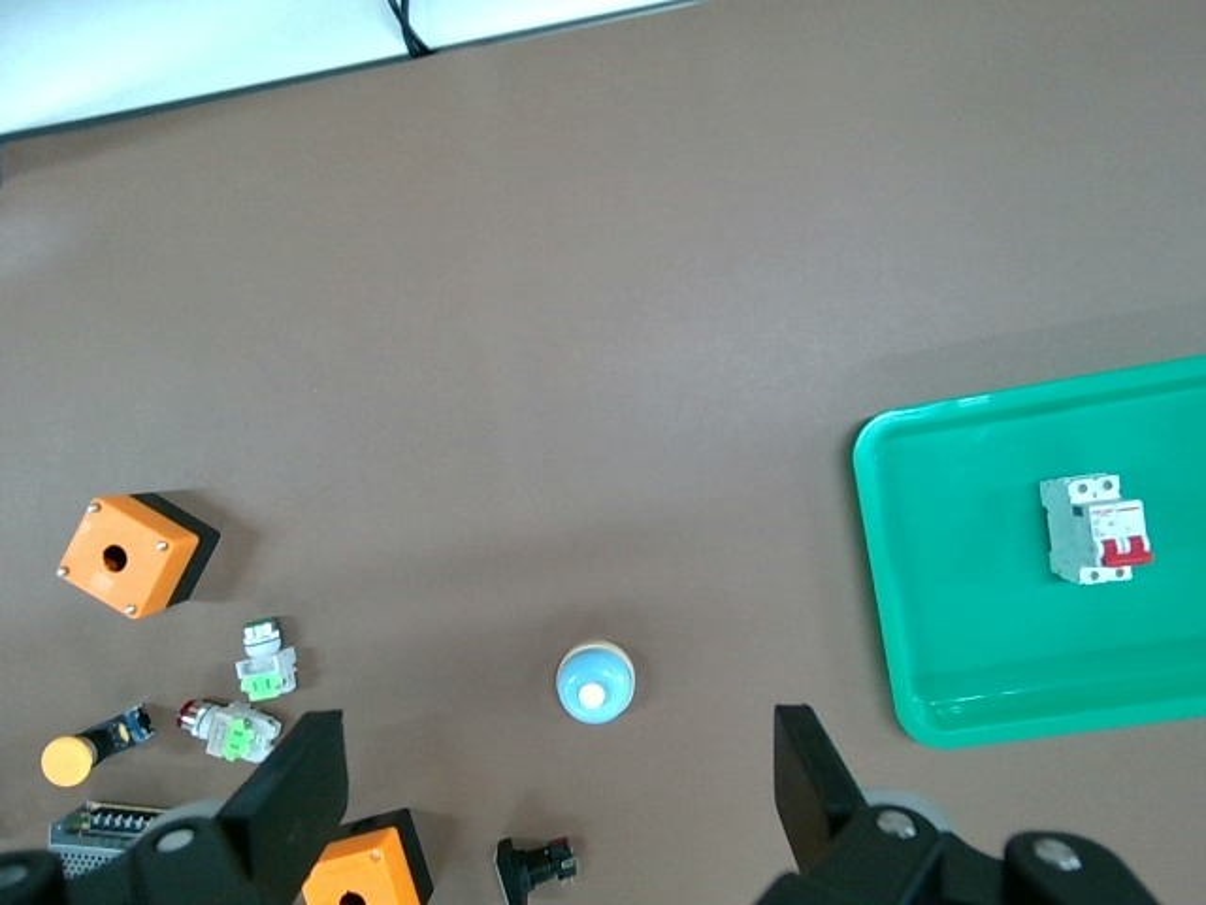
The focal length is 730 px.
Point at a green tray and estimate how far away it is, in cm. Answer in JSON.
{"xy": [1007, 651], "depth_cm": 57.7}
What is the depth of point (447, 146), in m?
0.606
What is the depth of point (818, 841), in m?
0.116
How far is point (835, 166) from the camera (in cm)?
57.9
